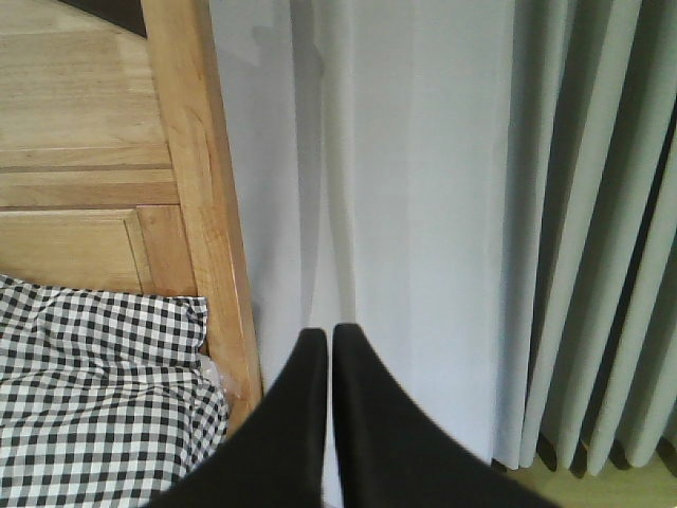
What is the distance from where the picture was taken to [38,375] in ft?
2.070

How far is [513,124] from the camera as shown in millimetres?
749

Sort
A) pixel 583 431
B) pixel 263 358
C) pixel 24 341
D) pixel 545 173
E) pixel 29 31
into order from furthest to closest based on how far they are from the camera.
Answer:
pixel 583 431 → pixel 263 358 → pixel 545 173 → pixel 24 341 → pixel 29 31

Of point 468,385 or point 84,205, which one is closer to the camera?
point 84,205

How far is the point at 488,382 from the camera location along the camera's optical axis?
0.905m

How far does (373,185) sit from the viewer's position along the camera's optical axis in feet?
2.503

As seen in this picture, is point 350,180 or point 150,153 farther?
point 350,180

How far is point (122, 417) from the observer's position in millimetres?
586

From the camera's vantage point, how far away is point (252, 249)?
33.67 inches

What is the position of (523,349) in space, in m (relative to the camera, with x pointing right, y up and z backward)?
(0.371, -0.223, -1.004)

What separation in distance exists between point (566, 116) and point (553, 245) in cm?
22.0

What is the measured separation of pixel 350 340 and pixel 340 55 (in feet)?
2.082

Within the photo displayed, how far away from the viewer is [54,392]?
61.5 cm

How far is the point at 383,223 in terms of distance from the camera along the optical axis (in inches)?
31.10

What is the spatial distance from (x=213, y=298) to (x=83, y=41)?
1.141ft

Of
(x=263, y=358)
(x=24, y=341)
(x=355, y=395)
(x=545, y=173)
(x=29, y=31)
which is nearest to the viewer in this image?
(x=355, y=395)

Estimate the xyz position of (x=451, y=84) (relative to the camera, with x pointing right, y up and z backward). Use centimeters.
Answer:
(16.2, 19.5, -69.2)

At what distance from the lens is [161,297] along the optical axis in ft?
2.342

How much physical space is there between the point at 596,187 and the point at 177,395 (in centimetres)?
70.6

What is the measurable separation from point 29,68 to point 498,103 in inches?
22.81

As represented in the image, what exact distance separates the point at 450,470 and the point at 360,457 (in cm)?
1.1

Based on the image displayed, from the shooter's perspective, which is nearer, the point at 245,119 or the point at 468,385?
the point at 245,119

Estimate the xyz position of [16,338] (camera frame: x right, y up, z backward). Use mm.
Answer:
(-384, -131, -655)
